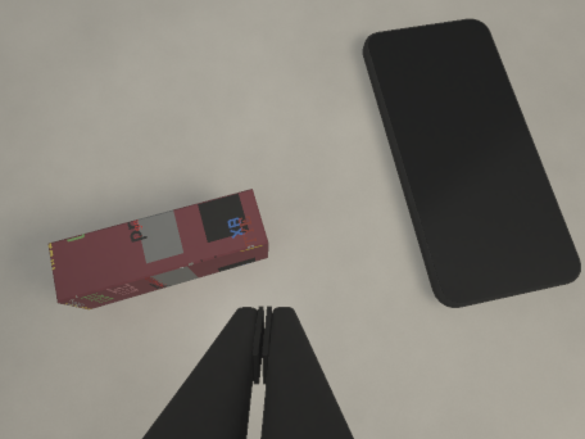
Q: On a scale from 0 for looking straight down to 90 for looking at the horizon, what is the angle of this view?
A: 16°
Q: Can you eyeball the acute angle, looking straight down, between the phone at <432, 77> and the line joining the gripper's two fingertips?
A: 78°
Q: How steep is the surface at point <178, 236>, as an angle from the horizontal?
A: 0°
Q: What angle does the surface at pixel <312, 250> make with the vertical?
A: 90°
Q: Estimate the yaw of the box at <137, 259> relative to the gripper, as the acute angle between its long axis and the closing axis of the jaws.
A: 17°
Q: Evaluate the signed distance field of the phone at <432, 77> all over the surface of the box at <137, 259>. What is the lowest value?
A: 7.7cm
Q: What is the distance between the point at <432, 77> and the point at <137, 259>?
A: 18.4cm
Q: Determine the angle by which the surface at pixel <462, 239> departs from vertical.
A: 90°
